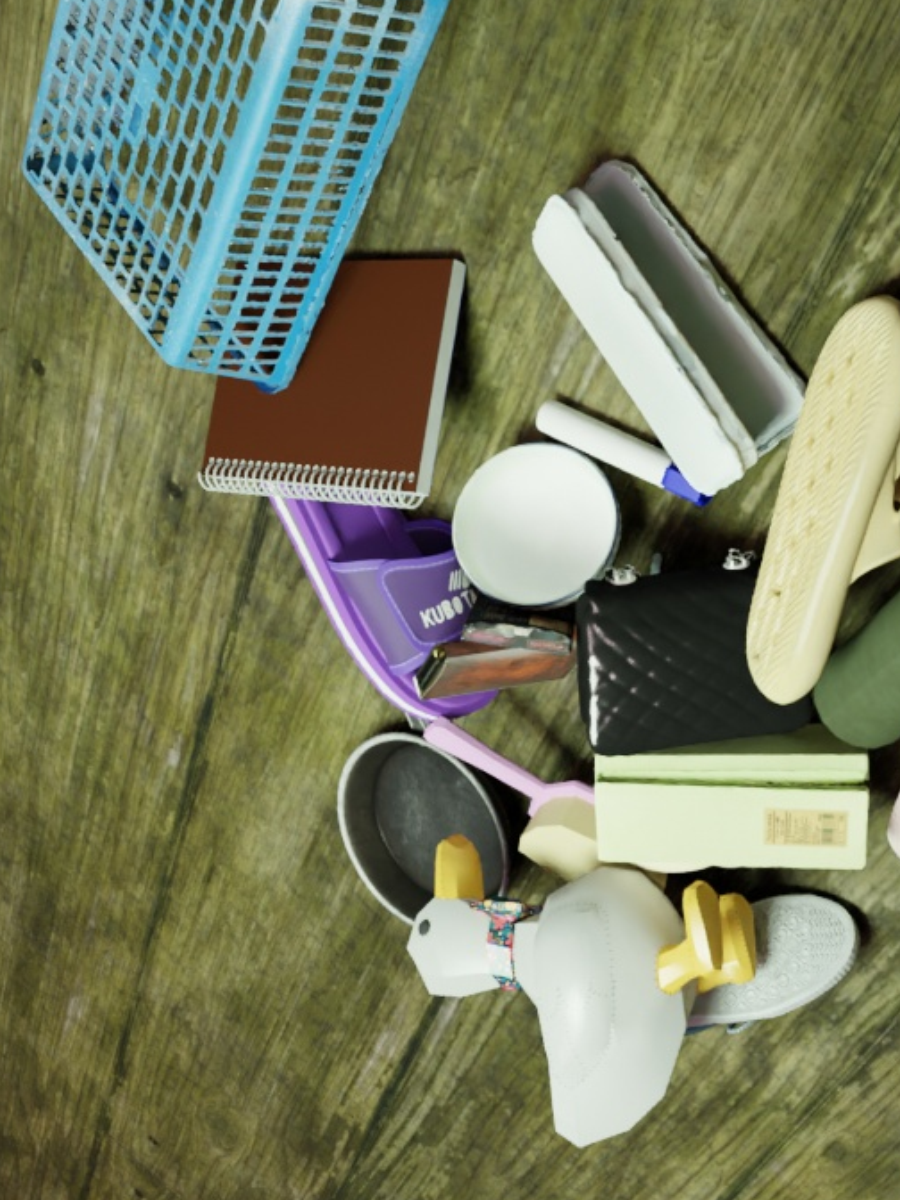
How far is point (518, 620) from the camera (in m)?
1.147
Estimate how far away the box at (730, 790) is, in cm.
113.2
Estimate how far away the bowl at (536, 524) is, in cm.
115.3
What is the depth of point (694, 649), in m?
1.055
